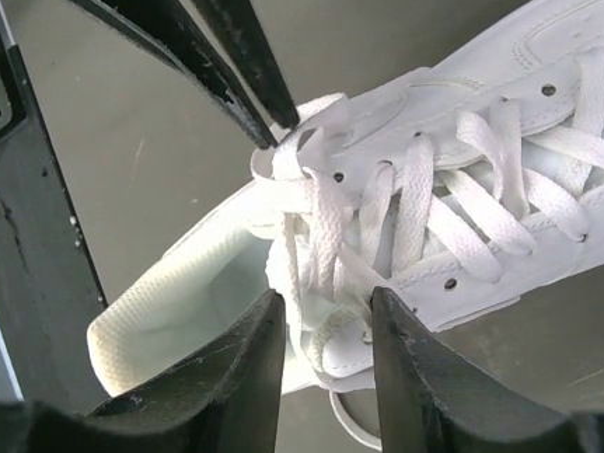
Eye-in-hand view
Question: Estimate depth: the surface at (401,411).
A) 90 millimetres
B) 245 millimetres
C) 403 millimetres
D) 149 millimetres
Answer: A

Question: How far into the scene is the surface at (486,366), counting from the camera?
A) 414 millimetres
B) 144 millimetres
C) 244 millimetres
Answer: C

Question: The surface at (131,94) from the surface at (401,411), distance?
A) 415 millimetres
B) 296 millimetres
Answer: B

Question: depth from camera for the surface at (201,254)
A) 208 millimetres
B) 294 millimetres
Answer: A

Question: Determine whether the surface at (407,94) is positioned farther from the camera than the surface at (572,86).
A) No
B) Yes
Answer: B

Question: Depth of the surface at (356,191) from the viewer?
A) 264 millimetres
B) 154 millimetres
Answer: B

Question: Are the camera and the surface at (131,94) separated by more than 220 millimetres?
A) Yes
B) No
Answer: A

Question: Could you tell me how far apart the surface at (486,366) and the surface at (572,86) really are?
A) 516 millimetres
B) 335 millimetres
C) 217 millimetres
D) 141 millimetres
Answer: D

